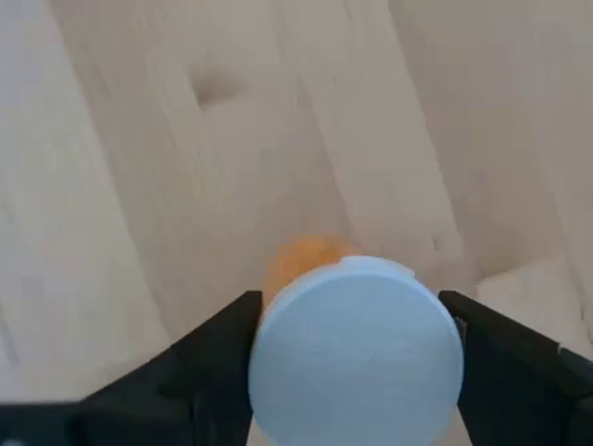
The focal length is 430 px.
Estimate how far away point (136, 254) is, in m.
0.191
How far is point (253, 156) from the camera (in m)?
0.191
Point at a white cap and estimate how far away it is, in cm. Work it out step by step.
Position in the image: (355, 370)
Opposite edges: (267, 436), (439, 302)
Size in pixels = sqrt((439 - 267)^2 + (436 - 302)^2) = 218 px
Actual size: about 4.3 cm
Depth = focal length * actual size / size in pixels = 430 * 4.3 / 218 = 8.5 cm
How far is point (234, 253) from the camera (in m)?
0.192
